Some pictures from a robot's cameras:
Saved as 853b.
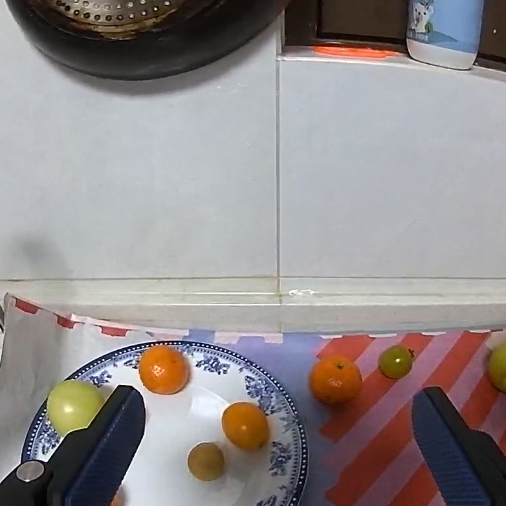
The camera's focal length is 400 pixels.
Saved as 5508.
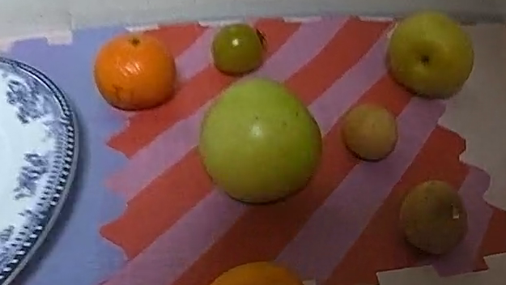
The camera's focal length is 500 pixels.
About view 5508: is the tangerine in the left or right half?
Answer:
left
